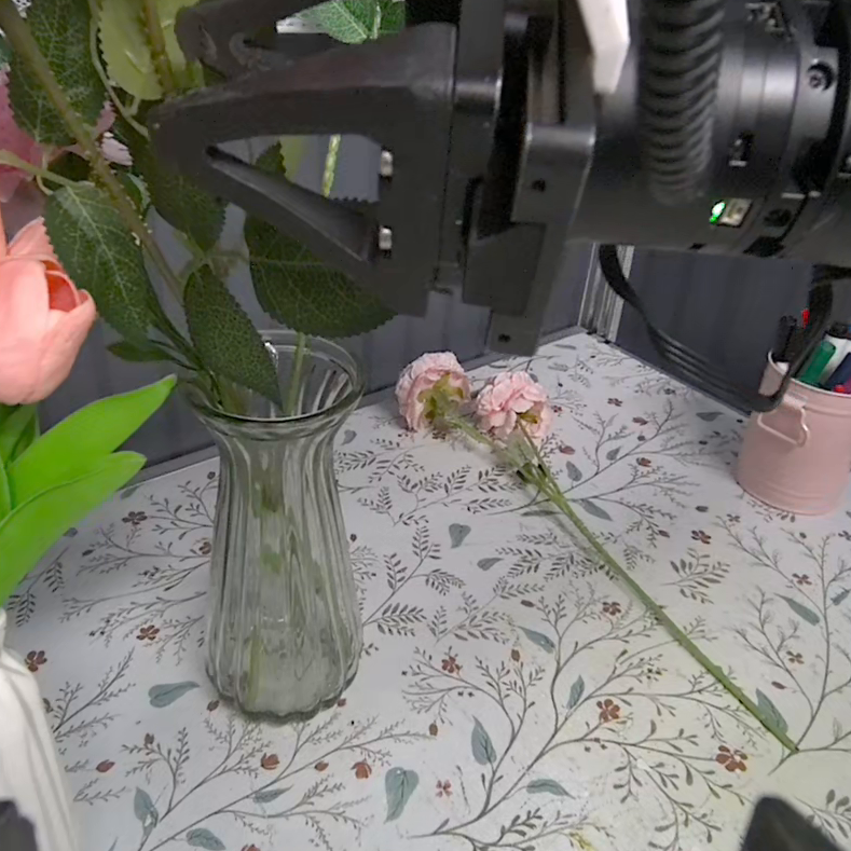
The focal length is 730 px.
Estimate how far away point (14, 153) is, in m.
0.224
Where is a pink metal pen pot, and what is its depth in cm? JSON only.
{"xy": [801, 443], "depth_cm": 61.8}
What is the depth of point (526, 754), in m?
0.446
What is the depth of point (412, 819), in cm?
41.0
